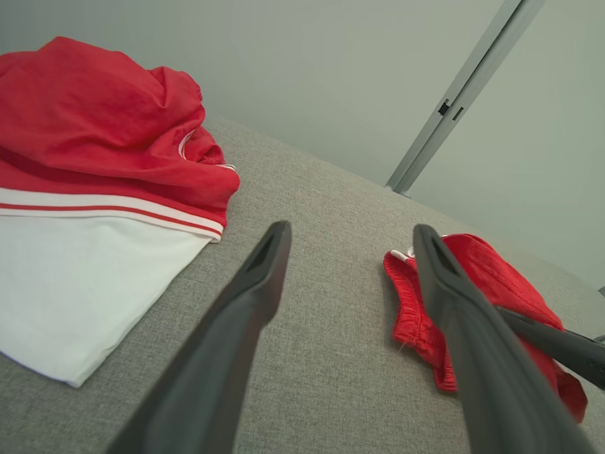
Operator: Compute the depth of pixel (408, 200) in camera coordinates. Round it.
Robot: That's 43 cm.
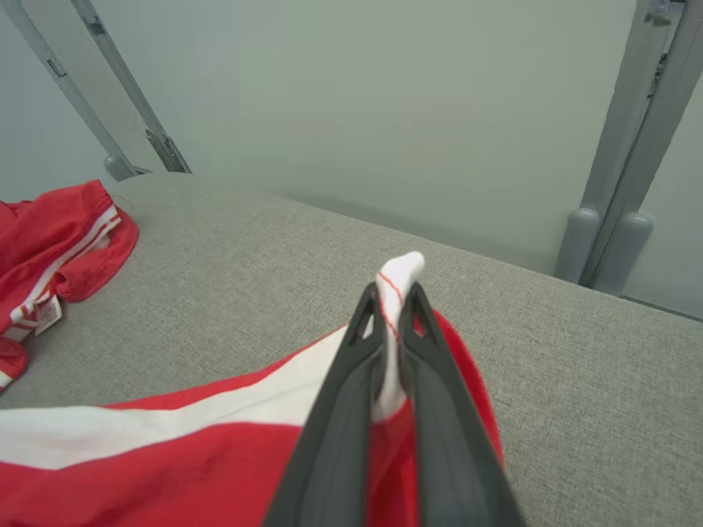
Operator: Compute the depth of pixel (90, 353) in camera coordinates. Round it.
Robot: That's 27 cm.
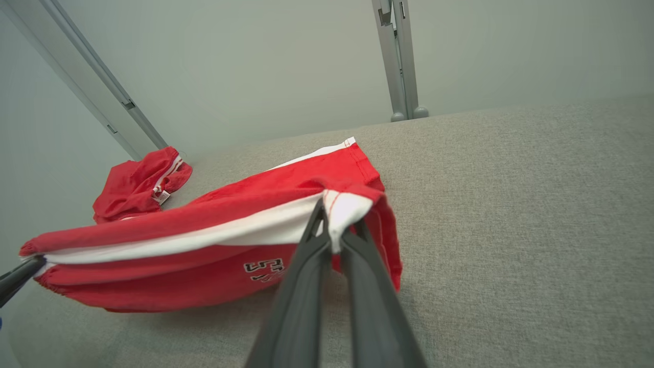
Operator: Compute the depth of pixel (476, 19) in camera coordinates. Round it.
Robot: That's 49 cm.
